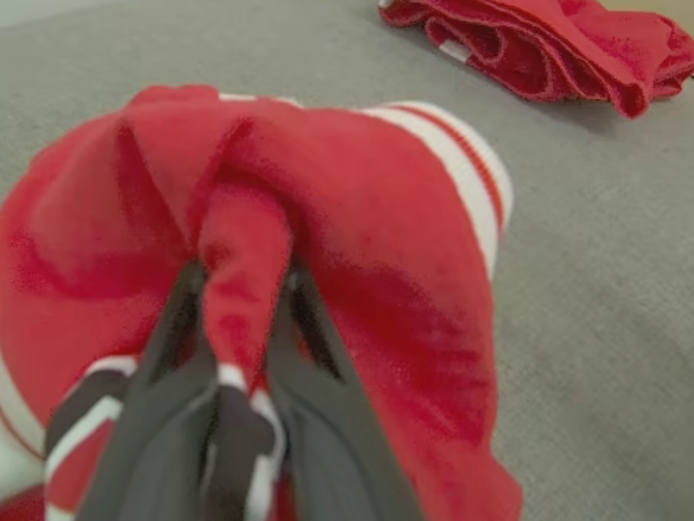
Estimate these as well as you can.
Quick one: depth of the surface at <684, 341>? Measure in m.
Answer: around 0.321 m
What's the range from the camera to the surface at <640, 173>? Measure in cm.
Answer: around 41.1 cm
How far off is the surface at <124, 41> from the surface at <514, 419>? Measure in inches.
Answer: around 11.3 in
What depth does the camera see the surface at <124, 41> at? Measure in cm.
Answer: around 38.3 cm
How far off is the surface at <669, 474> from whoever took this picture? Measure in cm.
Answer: around 27.0 cm
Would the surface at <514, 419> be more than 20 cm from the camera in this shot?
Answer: yes
